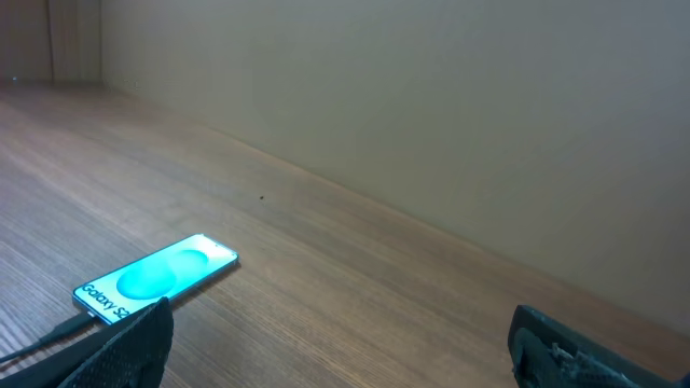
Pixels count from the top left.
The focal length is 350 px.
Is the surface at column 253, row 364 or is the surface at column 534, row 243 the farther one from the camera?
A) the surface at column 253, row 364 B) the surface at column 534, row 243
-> B) the surface at column 534, row 243
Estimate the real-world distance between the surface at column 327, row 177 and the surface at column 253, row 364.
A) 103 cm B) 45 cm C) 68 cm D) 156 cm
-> B) 45 cm
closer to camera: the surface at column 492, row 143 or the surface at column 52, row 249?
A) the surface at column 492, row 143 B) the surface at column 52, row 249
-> B) the surface at column 52, row 249
